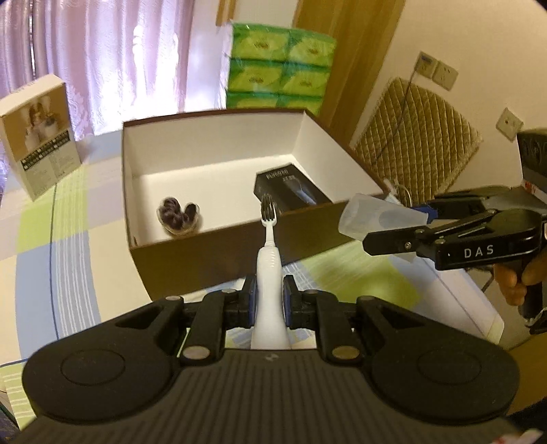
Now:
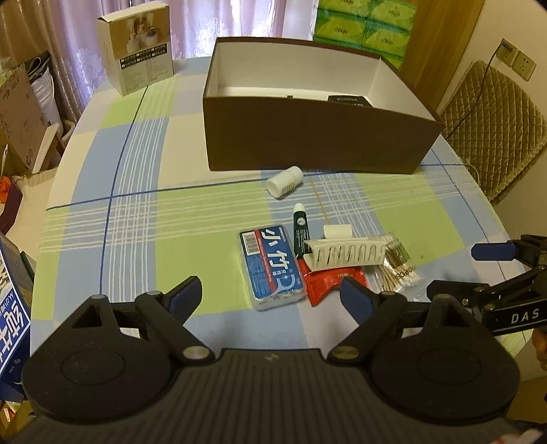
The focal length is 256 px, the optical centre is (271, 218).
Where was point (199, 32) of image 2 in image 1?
[102, 87]
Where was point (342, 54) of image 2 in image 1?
[264, 116]
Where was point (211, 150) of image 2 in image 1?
[151, 288]
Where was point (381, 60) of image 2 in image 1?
[305, 114]
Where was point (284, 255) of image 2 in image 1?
hidden
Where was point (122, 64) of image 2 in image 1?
[24, 165]
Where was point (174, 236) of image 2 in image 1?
hidden
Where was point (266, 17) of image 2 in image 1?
[170, 62]
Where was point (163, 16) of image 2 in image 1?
[61, 98]
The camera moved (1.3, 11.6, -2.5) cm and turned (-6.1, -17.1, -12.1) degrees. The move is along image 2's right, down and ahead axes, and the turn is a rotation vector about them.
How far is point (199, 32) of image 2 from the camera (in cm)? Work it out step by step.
Same point in image 1: (102, 87)
Lens distortion: too large to triangulate
Estimated depth ≈ 111.5 cm
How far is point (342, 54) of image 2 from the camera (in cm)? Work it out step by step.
Same point in image 1: (264, 116)
Lens distortion: too large to triangulate
Estimated depth ≈ 42.5 cm
